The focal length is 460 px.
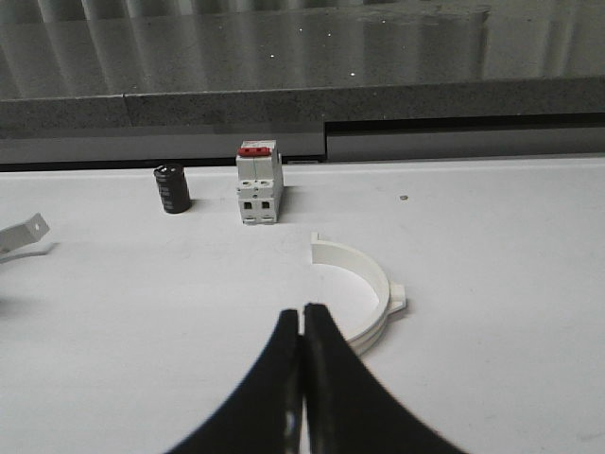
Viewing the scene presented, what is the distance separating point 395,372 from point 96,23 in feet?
3.267

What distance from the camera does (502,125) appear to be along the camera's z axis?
1.771 ft

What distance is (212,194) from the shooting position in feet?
1.721

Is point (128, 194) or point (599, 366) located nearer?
point (599, 366)

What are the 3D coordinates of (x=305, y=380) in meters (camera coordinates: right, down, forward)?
(0.001, 0.033, 0.094)

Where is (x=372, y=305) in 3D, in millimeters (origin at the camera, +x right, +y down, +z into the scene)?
(56, 68, 356)

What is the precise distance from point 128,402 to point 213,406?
55 millimetres

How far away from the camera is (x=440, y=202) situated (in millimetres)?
475

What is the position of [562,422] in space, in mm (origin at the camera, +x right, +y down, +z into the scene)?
(148, 116, 263)

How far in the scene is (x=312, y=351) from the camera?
9.2cm

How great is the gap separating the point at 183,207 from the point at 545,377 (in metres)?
0.360

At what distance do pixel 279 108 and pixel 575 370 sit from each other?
0.374 m

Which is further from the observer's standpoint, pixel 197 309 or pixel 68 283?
pixel 68 283

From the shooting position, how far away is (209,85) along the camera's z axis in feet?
1.799

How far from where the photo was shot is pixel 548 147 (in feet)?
1.793

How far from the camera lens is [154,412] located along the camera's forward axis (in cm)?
28.9

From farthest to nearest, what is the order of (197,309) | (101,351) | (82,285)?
1. (82,285)
2. (197,309)
3. (101,351)

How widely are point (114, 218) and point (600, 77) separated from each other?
0.521 m

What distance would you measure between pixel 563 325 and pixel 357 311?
0.141 meters

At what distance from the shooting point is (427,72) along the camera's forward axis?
535 mm

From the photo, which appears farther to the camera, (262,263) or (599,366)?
(262,263)

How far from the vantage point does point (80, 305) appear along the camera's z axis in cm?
37.9

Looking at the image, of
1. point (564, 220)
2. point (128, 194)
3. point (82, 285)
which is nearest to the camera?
point (82, 285)
